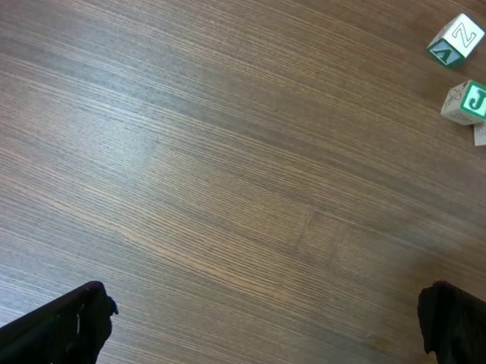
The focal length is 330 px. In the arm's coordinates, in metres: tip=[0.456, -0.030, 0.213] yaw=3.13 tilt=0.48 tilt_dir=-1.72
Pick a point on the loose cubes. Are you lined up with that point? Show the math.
Loose cubes: pixel (472, 101)
Spot straight below the gripper: (252, 221)
Error right in the image ≈ 0.204 m
Error up in the image ≈ 0.115 m
Image right, in the arm's axes = (cos(yaw), sin(yaw)) = (cos(3.13), sin(3.13)) = (-1.000, 0.012)
Image up, in the arm's axes = (-sin(yaw), cos(yaw)) = (-0.012, -1.000)
Move = error right * image right + error up * image up = 0.204 * (-1.000, 0.012) + 0.115 * (-0.012, -1.000) = (-0.205, -0.113) m
New position = tip + move = (0.456, -0.030) + (-0.205, -0.113) = (0.251, -0.143) m
Distance to move = sqrt((-0.205)^2 + (-0.113)^2) = 0.234 m
Lined up (within 0.02 m)? 0.234 >= 0.02, so no
